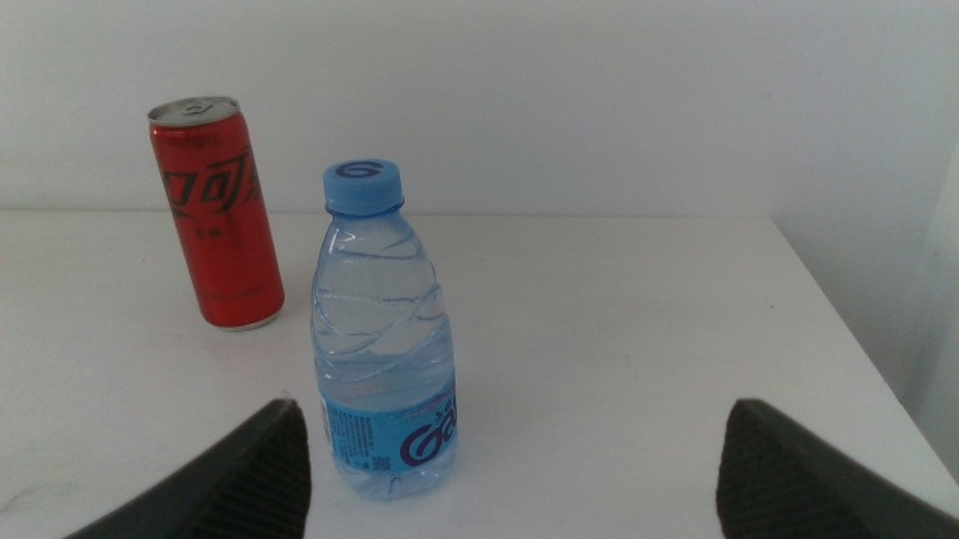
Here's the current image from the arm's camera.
I'm trying to aim at the red can near (x=198, y=125) — tell me the sideways and up/down shift. 172 mm left / 16 mm up
How far do the arm's fingertips sit from the bottle near (x=381, y=322)? 172 mm
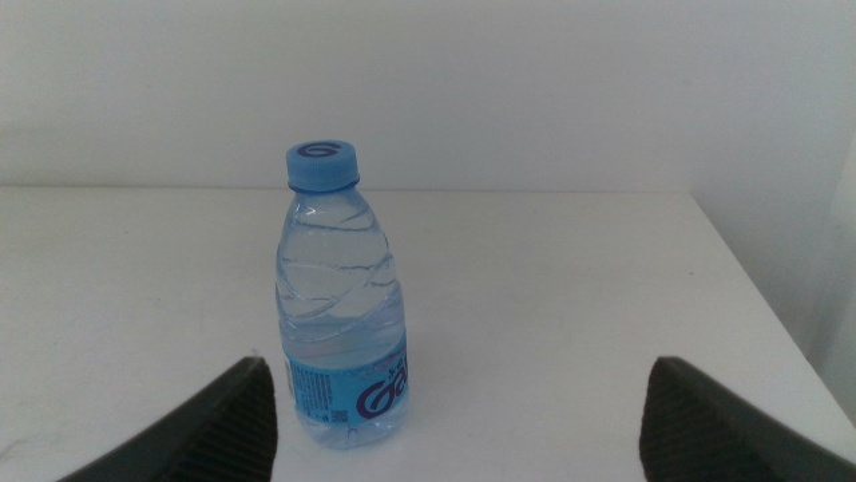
How far do the arm's fingertips sit from the bottle near (x=340, y=307)? 173 mm
